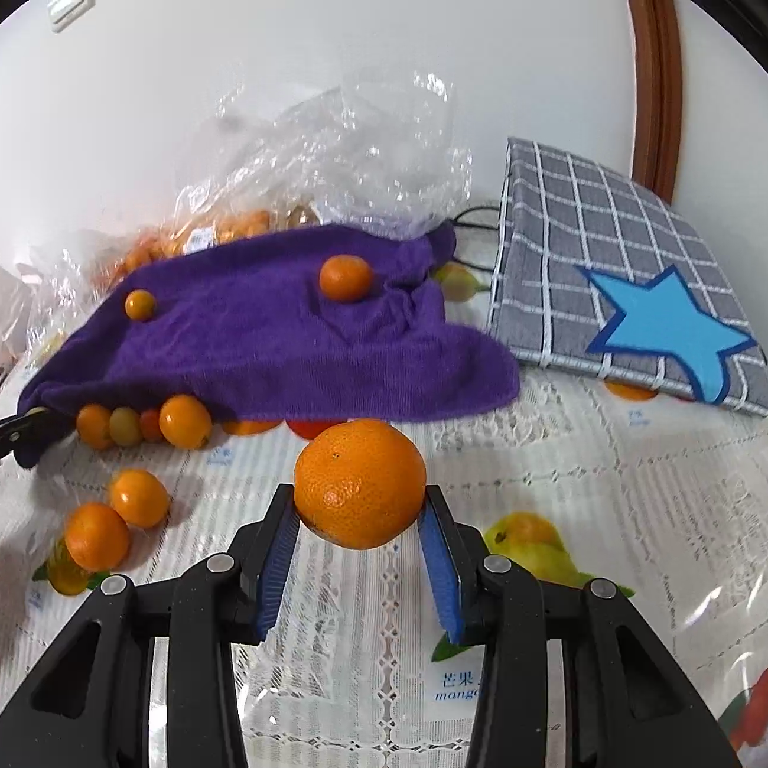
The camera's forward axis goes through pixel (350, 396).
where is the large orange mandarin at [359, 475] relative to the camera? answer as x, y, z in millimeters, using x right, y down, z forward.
(0, 20, 97)
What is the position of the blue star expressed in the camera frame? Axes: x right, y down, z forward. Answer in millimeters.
(215, -60, 191)
